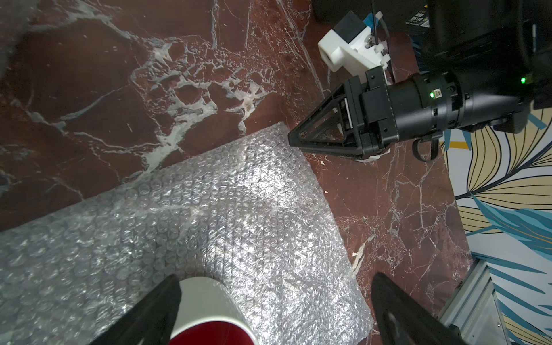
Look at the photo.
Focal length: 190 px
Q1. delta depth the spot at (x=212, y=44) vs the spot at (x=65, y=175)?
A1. approximately 7.1 centimetres

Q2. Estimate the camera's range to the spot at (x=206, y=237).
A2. approximately 20.3 centimetres

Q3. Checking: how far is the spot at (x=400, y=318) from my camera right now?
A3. approximately 7.3 centimetres

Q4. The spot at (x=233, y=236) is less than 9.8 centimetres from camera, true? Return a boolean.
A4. false

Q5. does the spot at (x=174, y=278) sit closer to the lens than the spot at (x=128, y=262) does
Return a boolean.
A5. true

